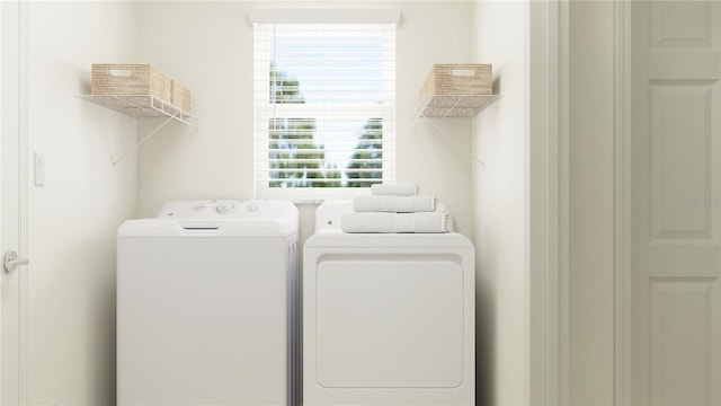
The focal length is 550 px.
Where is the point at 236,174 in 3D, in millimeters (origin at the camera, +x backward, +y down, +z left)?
(-2758, -145, 626)

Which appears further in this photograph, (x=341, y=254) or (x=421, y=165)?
(x=421, y=165)

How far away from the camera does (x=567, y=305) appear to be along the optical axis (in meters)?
1.75

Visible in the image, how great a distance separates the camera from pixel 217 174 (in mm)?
2756

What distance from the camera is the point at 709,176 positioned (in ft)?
6.08

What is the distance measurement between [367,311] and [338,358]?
0.21 metres

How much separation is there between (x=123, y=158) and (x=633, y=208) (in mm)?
2182

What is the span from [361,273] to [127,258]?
2.99 feet

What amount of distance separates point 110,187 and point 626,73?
2.12 metres

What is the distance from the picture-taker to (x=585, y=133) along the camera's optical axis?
179cm

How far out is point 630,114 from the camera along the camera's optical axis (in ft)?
5.92

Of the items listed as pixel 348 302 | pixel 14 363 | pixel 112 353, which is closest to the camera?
pixel 14 363

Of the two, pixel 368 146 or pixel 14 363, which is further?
pixel 368 146

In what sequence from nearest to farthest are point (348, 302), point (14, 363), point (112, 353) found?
point (14, 363) < point (348, 302) < point (112, 353)

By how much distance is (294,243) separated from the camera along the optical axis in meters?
2.50

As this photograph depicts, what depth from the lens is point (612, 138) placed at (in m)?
1.80

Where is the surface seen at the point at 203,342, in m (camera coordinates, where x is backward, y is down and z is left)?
(-2.13, 0.54, 0.61)

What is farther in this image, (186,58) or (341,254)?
(186,58)

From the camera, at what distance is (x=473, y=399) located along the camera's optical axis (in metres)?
2.12

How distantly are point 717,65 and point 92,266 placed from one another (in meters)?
2.48

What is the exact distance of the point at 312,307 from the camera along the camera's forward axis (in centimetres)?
211

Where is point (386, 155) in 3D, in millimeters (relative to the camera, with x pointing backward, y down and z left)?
(-2857, -250, -138)

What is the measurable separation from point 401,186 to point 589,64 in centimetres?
91
